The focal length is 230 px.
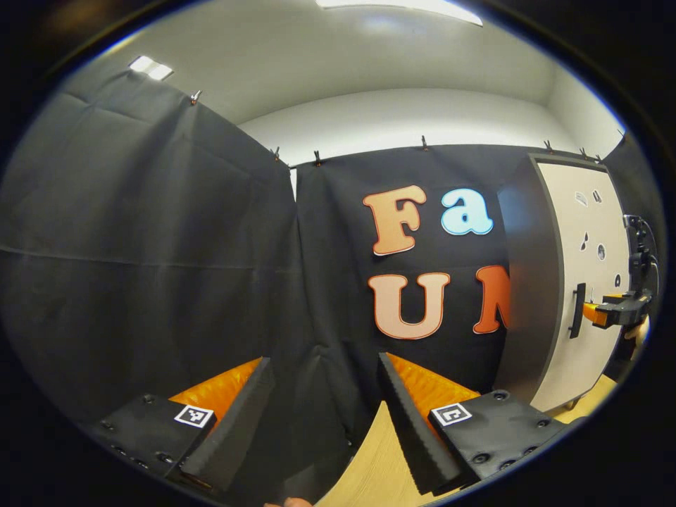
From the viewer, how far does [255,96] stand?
1.59m

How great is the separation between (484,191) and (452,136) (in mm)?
415

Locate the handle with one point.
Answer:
(577,310)

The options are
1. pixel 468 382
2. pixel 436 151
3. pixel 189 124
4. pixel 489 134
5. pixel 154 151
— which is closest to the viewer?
pixel 154 151

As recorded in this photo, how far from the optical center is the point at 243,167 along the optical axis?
719mm

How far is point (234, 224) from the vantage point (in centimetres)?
65.0

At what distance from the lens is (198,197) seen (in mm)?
509

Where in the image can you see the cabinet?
(579,282)

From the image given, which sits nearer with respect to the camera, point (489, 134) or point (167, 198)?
point (167, 198)

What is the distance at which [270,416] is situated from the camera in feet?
1.84

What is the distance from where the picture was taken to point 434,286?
85.8 centimetres

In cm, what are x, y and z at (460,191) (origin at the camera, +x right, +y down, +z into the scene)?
(56.3, -32.3, 88.7)

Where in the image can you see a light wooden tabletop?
[379,465]

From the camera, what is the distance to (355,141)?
1.44 meters

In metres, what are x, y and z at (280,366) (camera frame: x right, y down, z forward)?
(-0.202, 0.465, 0.701)

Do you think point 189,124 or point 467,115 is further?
point 467,115

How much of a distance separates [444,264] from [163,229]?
37.94 inches

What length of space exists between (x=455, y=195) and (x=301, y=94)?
6.131 ft

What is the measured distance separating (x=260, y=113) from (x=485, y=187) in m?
2.28

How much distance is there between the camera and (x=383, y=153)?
40.99 inches
